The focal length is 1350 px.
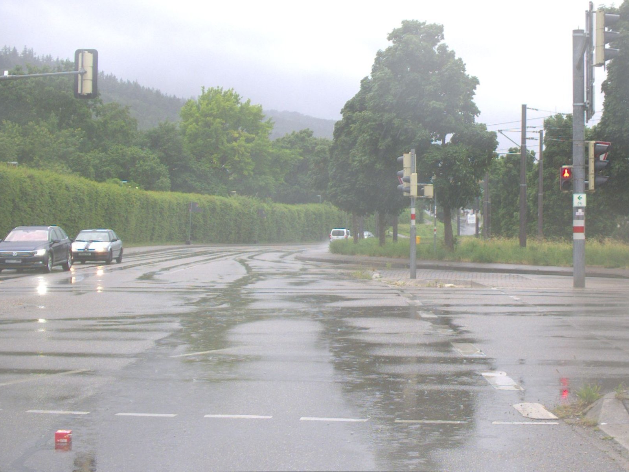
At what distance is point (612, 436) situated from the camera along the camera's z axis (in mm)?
9432

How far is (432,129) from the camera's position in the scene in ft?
171

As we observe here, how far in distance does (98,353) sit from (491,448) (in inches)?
288

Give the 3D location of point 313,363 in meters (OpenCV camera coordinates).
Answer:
(-0.01, 1.33, 14.14)

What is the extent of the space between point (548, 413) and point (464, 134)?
4598cm

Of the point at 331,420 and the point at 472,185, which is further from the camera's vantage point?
the point at 472,185

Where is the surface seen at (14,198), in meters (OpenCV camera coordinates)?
(-12.75, -1.57, 57.29)

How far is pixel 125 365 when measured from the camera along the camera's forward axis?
1411 centimetres

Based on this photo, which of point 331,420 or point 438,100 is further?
point 438,100

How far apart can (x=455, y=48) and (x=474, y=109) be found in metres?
2.58

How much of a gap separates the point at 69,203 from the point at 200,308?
47757 millimetres

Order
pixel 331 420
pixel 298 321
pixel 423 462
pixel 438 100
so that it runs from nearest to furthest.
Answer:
pixel 423 462, pixel 331 420, pixel 298 321, pixel 438 100

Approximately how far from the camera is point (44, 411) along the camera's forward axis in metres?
10.5

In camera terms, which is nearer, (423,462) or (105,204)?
(423,462)

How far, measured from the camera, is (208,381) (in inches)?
491

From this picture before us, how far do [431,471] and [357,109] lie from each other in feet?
188

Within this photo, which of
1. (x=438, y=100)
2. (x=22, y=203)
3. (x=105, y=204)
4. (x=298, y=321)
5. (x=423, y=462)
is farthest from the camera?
(x=105, y=204)

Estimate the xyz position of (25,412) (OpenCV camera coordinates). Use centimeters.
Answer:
(-227, 137, 1058)

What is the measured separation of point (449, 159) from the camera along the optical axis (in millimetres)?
51868

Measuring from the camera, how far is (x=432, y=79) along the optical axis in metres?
52.6

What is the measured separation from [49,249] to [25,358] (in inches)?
1112

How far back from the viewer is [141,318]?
20084 millimetres

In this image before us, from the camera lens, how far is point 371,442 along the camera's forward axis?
9.15 metres
